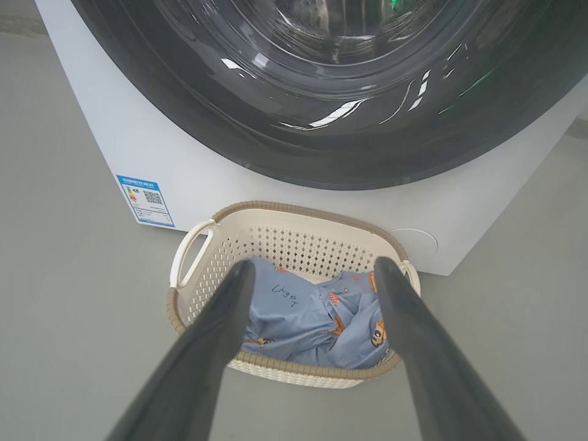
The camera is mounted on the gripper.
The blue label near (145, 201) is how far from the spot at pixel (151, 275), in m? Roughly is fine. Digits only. 0.12
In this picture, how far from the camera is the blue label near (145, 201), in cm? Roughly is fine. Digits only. 50
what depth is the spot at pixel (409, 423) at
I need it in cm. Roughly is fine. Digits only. 38
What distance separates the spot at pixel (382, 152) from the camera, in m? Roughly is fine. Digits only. 0.31
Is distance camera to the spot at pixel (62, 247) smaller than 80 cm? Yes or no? yes
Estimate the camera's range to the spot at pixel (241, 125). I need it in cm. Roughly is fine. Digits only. 33
